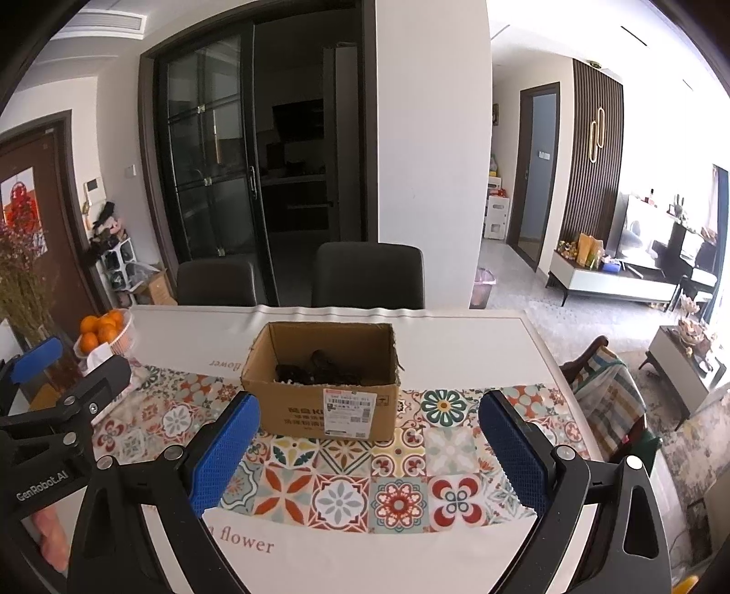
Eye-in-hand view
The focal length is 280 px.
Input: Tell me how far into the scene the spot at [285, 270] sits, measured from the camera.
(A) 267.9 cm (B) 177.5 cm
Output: A
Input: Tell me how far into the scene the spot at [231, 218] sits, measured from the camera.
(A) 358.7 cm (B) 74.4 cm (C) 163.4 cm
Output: C
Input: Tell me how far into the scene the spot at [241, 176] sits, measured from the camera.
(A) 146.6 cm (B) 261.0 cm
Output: A
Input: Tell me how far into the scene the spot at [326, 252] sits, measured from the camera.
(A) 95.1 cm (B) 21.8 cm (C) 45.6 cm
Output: A
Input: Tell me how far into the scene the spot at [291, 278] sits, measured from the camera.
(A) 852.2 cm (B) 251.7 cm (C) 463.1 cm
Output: B
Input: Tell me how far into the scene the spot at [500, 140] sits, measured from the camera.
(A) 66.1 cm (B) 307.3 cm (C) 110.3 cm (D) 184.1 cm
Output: B
